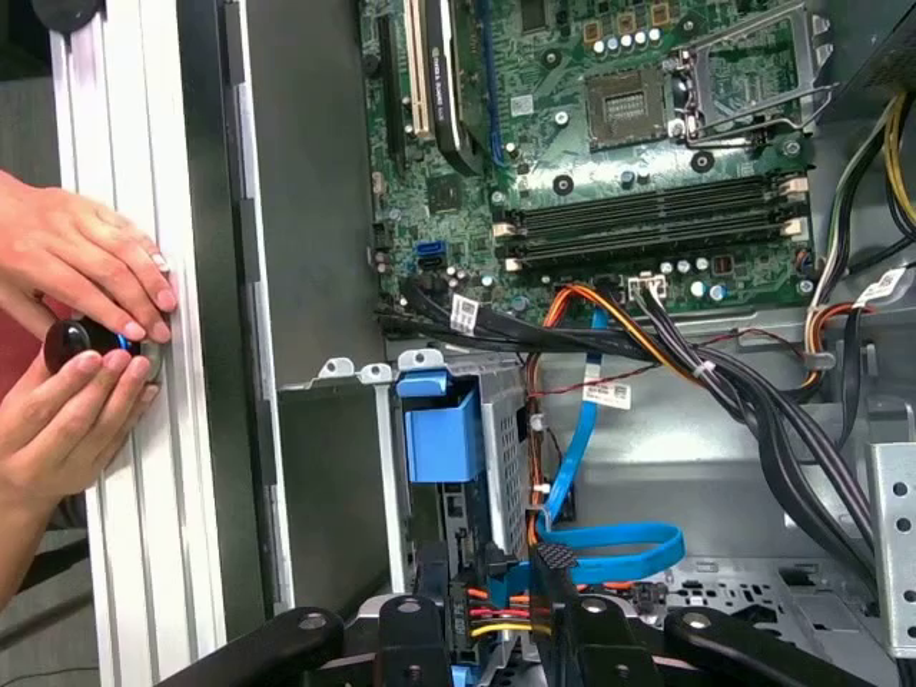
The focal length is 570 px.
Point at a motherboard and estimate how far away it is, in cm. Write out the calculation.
Location: (616, 146)
Endpoints: (371, 161), (809, 161)
Size in the image = 809 − 371 = 438 px
True size ≈ 24.9 cm
Depth = focal length × true size ÷ size in the image = 570 × 24.9 ÷ 438 = 32.4 cm
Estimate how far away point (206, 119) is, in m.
0.21
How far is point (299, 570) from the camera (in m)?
0.24
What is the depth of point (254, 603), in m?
0.21
